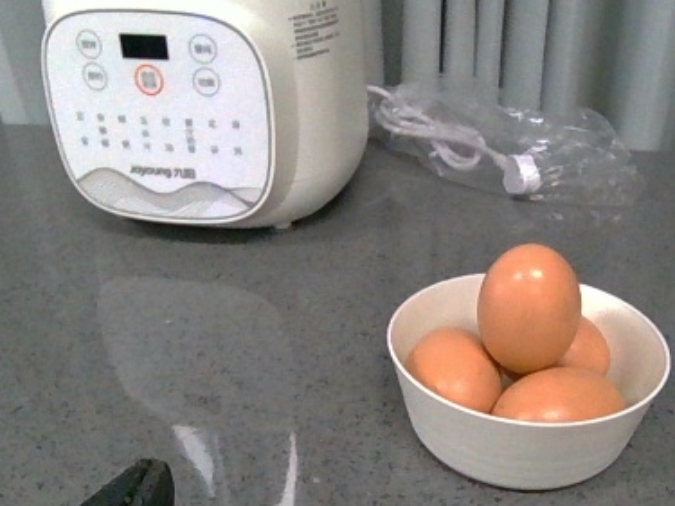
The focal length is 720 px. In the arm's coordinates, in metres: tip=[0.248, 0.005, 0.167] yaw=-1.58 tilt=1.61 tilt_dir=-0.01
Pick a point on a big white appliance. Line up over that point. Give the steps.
Big white appliance: at (202, 78)
Spot straight below the gripper: below the picture
Error right in the picture ~ -0.123 m
Error up in the picture ~ 0.363 m
Picture right, in the arm's axes = (cos(yaw), sin(yaw)) = (cos(-1.58), sin(-1.58)) = (-0.009, -1.000)
Picture up, in the arm's axes = (-sin(yaw), cos(yaw)) = (1.000, -0.009)
Move = error right * picture right + error up * picture up = -0.123 * (-0.009, -1.000) + 0.363 * (1.000, -0.009) = (0.364, 0.120) m
New position = tip + move = (0.248, 0.005) + (0.364, 0.120) = (0.612, 0.125) m
Distance to move = sqrt(0.364**2 + 0.120**2) = 0.383 m
Lined up before the move (within 0.02 m)? 0.383 >= 0.02, so no
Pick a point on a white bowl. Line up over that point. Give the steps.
White bowl: at (521, 451)
Spot straight below the gripper: below the picture
Error right in the picture ~ 0.038 m
Error up in the picture ~ 0.138 m
Picture right, in the arm's axes = (cos(yaw), sin(yaw)) = (cos(-1.58), sin(-1.58)) = (-0.009, -1.000)
Picture up, in the arm's axes = (-sin(yaw), cos(yaw)) = (1.000, -0.009)
Move = error right * picture right + error up * picture up = 0.038 * (-0.009, -1.000) + 0.138 * (1.000, -0.009) = (0.138, -0.039) m
New position = tip + move = (0.248, 0.005) + (0.138, -0.039) = (0.386, -0.034) m
Distance to move = sqrt(0.138**2 + (-0.039)**2) = 0.143 m
Lined up before the move (within 0.02 m)? 0.143 >= 0.02, so no
